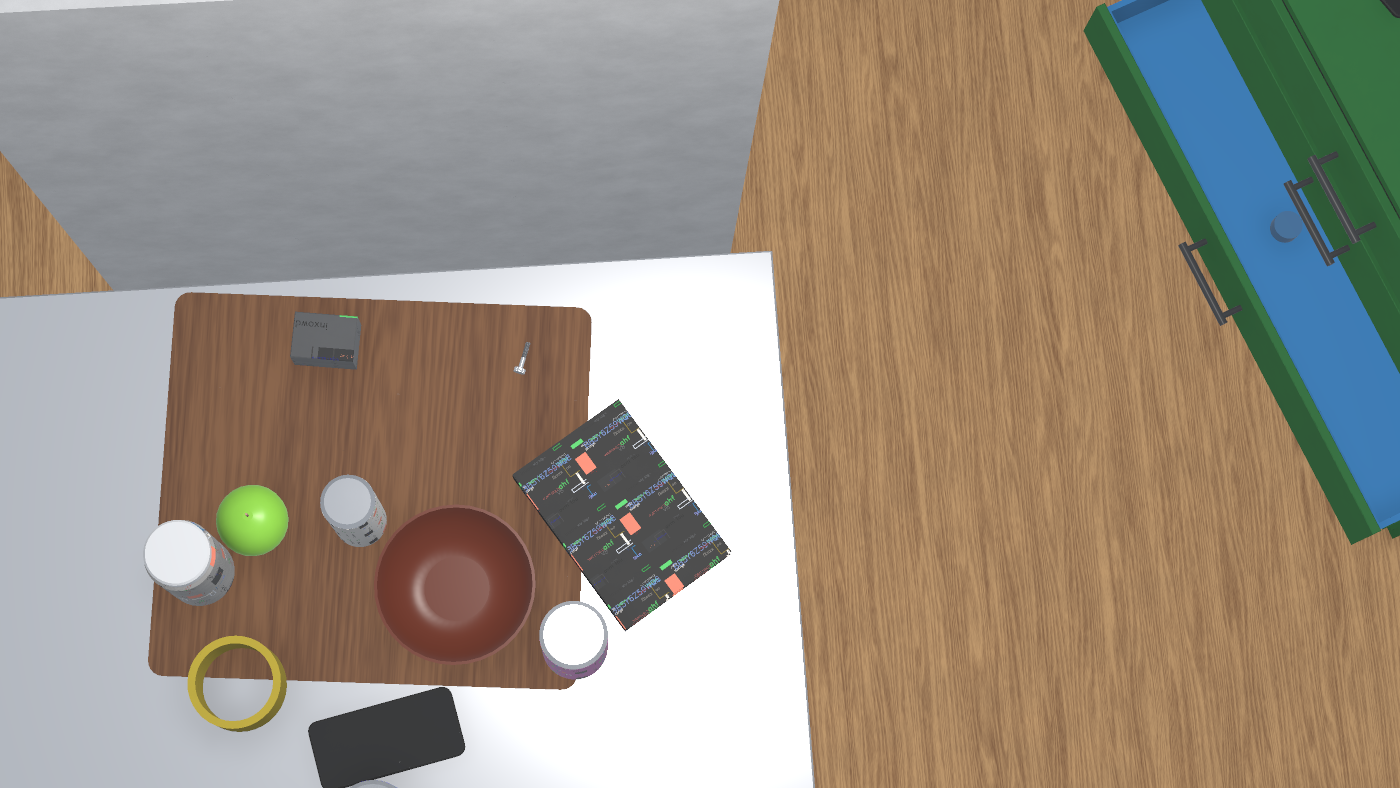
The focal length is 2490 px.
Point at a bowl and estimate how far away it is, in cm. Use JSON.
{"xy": [454, 584], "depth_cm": 251.3}
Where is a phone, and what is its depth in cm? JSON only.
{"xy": [386, 738], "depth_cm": 247.7}
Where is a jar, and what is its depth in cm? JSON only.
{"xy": [188, 562], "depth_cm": 236.2}
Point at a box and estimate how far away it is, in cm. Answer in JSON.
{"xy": [325, 340], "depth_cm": 252.1}
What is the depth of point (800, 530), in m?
3.399
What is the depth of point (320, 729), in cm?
247.6
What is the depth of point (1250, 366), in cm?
346.9
